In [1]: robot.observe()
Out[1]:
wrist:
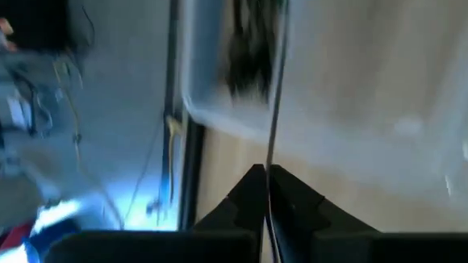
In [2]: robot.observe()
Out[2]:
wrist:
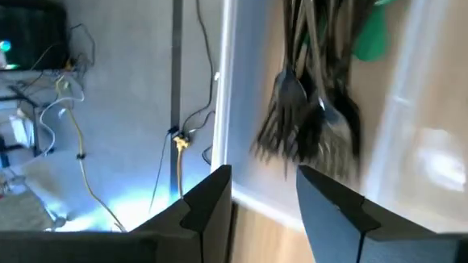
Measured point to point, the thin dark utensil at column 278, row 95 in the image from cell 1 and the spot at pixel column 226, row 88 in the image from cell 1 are 0.070 metres apart.
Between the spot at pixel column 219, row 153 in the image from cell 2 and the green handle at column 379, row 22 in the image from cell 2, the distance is 0.147 metres.
